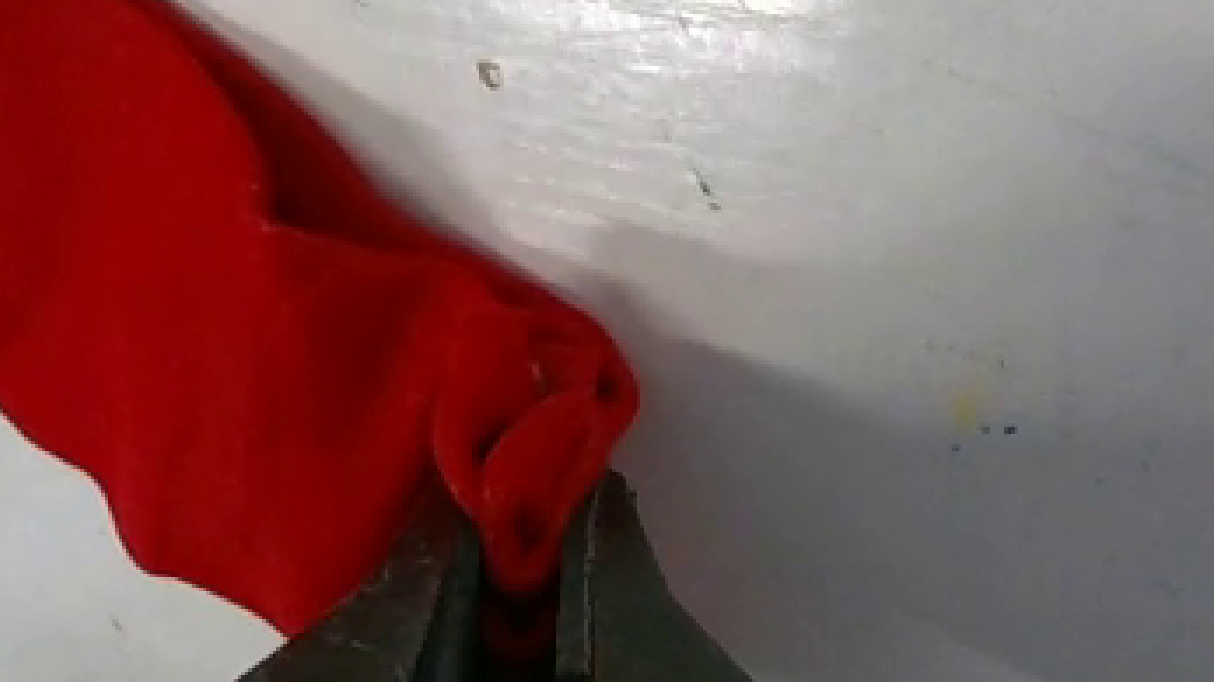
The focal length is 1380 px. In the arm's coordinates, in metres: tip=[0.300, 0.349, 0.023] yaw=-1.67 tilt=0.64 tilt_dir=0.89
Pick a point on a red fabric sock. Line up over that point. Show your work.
Red fabric sock: pixel (71, 197)
Spot straight below the gripper: (588, 452)
Gap right in the picture ≈ -0.068 m
Gap up in the picture ≈ 0.019 m
Picture right, in the arm's axes = (cos(yaw), sin(yaw)) = (cos(-1.67), sin(-1.67)) = (-0.099, -0.995)
Picture up, in the arm's axes = (-sin(yaw), cos(yaw)) = (0.995, -0.099)
Move = gap right * picture right + gap up * picture up = -0.068 * (-0.099, -0.995) + 0.019 * (0.995, -0.099) = (0.026, 0.066) m
New position = tip + move = (0.300, 0.349) + (0.026, 0.066) = (0.326, 0.415) m
Distance to move = sqrt(0.026^2 + 0.066^2) = 0.071 m
Already lined up (within 0.02 m)? 0.071 >= 0.02, so no
